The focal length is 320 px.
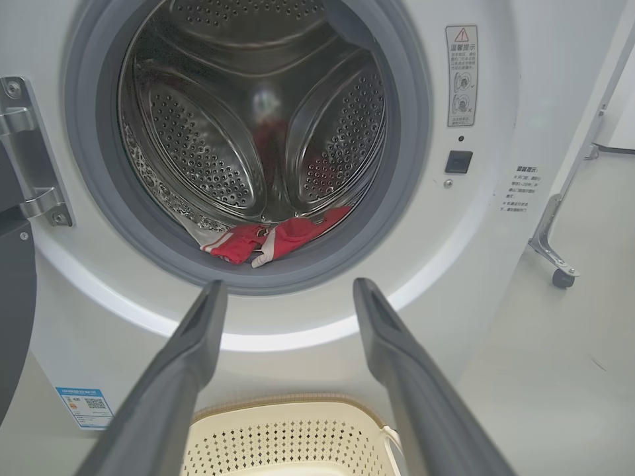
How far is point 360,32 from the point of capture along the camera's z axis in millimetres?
260

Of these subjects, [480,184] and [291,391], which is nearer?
[480,184]

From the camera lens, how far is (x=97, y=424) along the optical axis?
1.505ft

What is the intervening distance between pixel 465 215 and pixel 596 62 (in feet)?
0.501

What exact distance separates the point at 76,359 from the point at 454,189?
49.6cm

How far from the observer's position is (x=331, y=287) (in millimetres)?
380

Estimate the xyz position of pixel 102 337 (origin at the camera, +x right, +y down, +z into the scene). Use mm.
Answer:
(-268, 124, 372)

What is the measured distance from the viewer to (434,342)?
427 mm

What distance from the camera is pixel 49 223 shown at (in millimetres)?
311

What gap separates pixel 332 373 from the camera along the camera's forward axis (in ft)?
1.473

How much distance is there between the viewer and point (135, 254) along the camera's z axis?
1.120ft

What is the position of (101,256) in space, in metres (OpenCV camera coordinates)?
(-0.241, 0.020, 0.337)

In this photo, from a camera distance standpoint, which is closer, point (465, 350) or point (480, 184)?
point (480, 184)

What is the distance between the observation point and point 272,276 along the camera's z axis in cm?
37.3

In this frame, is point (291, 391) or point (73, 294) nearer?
point (73, 294)

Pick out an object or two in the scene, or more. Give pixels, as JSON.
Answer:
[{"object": "drum", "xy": [257, 133]}]

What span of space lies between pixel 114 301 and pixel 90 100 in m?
0.218

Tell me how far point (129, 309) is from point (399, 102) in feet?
1.194
